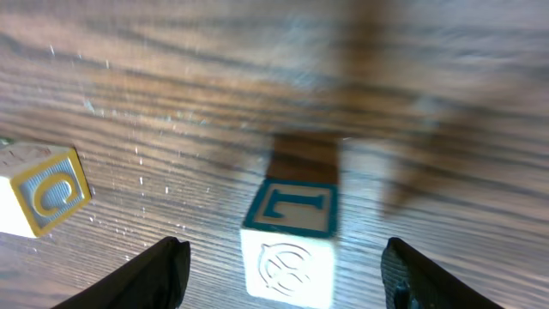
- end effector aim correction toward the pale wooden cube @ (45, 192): Left 9.5 centimeters; up 0.7 centimeters.
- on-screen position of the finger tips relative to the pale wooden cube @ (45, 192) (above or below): Below.
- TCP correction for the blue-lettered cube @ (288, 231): Right 0.5 centimeters; up 1.6 centimeters.
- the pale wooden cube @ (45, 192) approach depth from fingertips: 2.5 centimeters.
